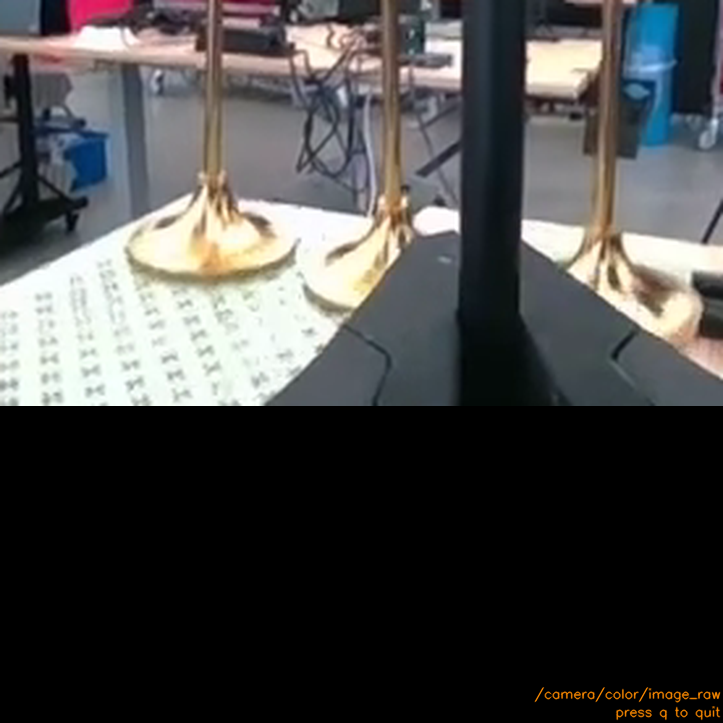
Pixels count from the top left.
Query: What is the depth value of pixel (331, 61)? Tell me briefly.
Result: 2053 mm, roughly.
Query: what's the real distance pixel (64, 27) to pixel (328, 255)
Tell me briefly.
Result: approx 2331 mm
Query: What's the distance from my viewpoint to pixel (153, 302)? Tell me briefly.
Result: It's 298 mm away.
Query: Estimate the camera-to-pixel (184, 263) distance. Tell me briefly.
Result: Close to 318 mm.
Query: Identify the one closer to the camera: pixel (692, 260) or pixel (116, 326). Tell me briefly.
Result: Pixel (116, 326) sits closer.
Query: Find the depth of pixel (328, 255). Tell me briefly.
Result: Somewhere near 325 mm.
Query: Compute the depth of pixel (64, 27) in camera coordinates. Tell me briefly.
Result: Roughly 2433 mm.
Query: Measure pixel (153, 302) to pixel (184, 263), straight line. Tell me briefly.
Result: It's about 25 mm.
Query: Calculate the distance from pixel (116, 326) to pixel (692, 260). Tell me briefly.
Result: Looks like 549 mm.
